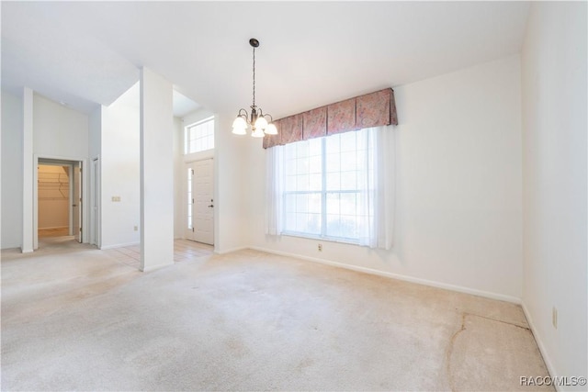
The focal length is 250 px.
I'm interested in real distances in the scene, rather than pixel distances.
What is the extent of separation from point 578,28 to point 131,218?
718cm

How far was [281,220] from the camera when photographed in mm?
4668

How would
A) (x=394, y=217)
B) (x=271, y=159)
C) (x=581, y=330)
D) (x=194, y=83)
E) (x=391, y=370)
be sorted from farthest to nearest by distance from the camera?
1. (x=271, y=159)
2. (x=194, y=83)
3. (x=394, y=217)
4. (x=391, y=370)
5. (x=581, y=330)

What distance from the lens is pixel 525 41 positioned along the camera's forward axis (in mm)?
2338

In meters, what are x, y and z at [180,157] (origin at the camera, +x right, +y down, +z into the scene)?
(-3.09, -1.05, 6.72)

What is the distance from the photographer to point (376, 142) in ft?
11.4

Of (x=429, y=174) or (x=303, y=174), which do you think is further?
(x=303, y=174)

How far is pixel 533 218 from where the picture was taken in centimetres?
210

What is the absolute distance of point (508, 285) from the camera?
2629mm

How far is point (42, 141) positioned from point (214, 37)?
5.44m

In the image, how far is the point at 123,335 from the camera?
2.01 meters

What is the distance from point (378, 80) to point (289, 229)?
2845 millimetres

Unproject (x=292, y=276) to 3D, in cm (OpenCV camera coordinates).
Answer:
(-2, 114, 348)

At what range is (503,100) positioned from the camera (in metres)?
2.64

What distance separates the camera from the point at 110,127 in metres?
5.57

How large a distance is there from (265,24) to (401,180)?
97.8 inches

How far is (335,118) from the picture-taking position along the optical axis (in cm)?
385

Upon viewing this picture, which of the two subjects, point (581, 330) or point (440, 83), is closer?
point (581, 330)

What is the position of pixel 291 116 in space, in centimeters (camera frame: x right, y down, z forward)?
(-4, -145, 450)

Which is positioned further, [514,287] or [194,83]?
[194,83]

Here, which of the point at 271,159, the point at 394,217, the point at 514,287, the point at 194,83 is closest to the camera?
the point at 514,287

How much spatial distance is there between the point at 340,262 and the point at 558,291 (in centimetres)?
261

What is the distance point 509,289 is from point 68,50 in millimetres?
6569
